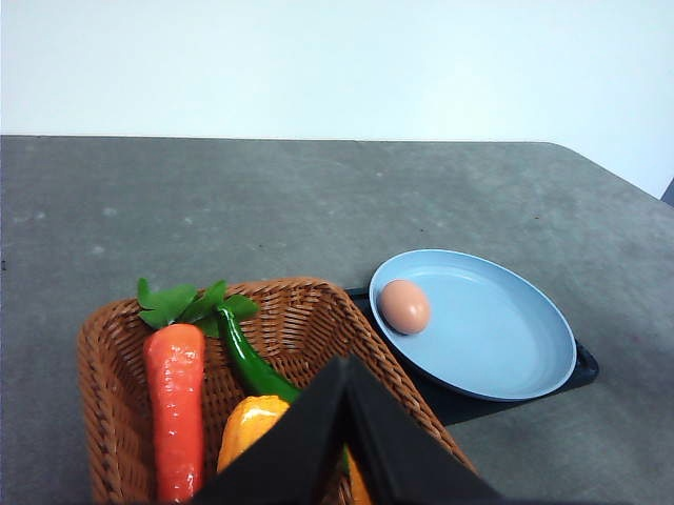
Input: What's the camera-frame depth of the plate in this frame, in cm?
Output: 48.2
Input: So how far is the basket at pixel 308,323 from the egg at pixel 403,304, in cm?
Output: 9.5
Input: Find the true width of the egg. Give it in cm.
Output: 5.3
